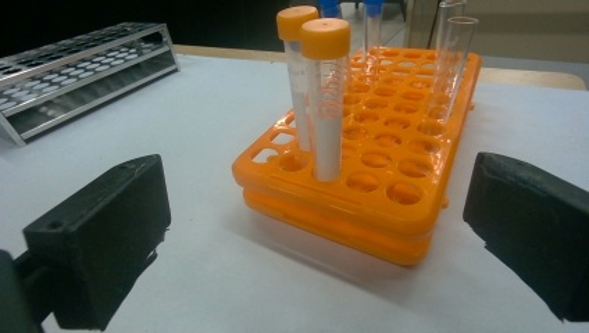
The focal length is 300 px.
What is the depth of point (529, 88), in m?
0.329
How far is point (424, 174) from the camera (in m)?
0.170
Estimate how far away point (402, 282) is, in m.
0.172
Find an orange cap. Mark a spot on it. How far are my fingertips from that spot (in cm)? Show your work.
Where the fingertips would meet: pixel (317, 183), depth: about 11.2 cm
Orange cap: pixel (324, 31), depth: about 11.8 cm
Forward = object depth - fingertip depth = 11.8 - 11.2 = 0.6 cm
Right of the fingertips: about 0.3 cm
Down from the fingertips: about -6.0 cm
Distance = sqrt(forward^2 + right^2 + down^2) = sqrt(0.6^2 + 0.3^2 + (-6.0)^2) = 6.0 cm
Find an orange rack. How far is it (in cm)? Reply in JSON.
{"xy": [371, 210], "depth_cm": 15.3}
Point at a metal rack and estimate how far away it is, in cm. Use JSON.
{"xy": [64, 77], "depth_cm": 37.4}
